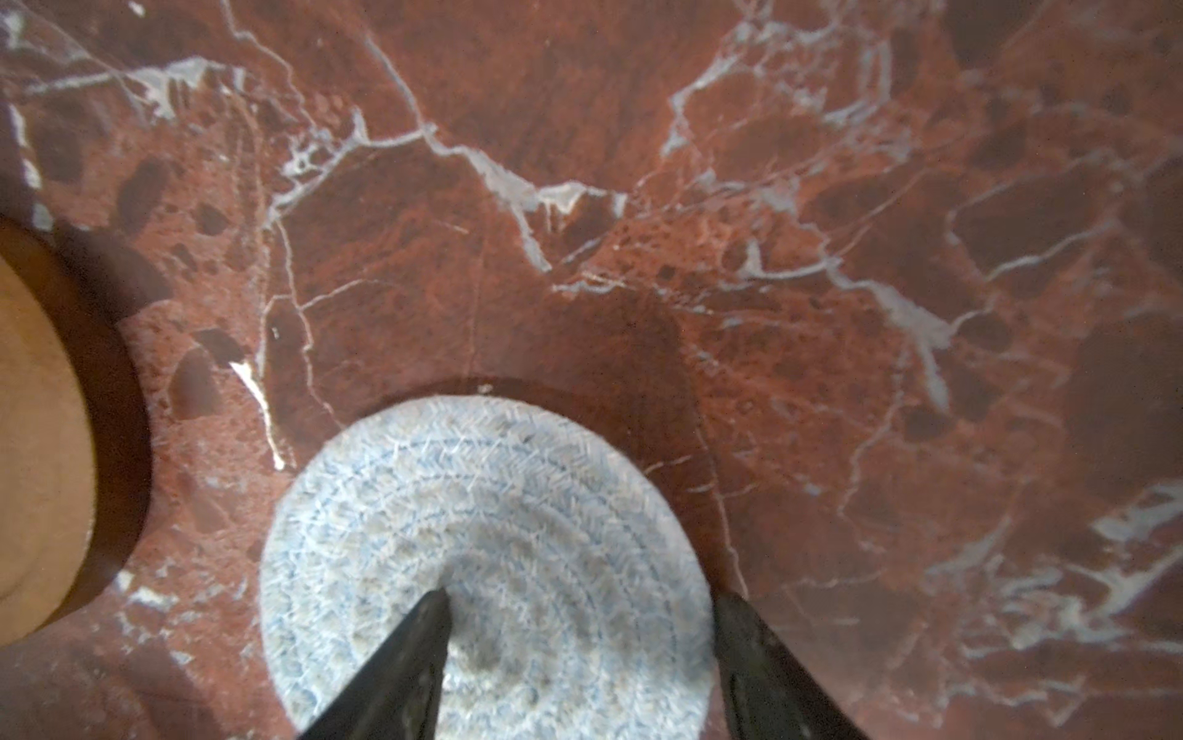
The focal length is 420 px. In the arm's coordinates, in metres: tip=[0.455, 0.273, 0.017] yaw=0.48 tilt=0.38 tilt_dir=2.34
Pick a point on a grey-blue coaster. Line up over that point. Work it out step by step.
Grey-blue coaster: pixel (487, 512)
Where the gripper would land: (570, 611)
Offset right in the picture ≈ -0.018 m
Offset up in the picture ≈ 0.021 m
Picture right, in the arm's axes = (cos(yaw), sin(yaw)) = (cos(0.48), sin(0.48)) = (0.887, 0.462)
Picture up, in the arm's axes = (-sin(yaw), cos(yaw)) = (-0.462, 0.887)
Move = offset right × picture right + offset up × picture up = -0.018 × (0.887, 0.462) + 0.021 × (-0.462, 0.887) = (-0.026, 0.010) m
Target = tip + move = (0.455, 0.273) + (-0.026, 0.010) = (0.429, 0.283) m
Distance to move = √((-0.026)² + 0.010²) = 0.028 m
Lined up already (within 0.02 m)? 0.028 ≥ 0.02, so no
